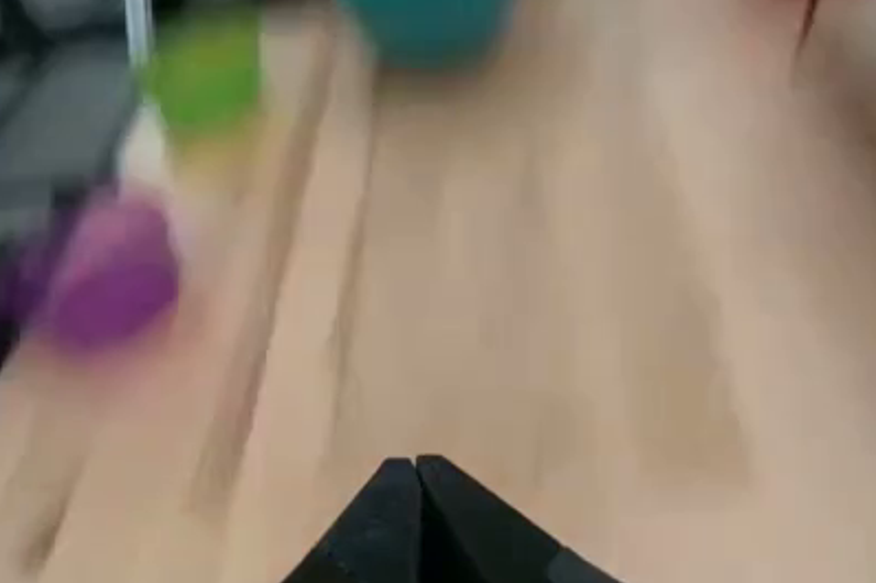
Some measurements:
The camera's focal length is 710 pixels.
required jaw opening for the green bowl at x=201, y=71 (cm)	10
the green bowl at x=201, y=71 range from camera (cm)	56
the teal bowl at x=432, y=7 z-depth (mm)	504
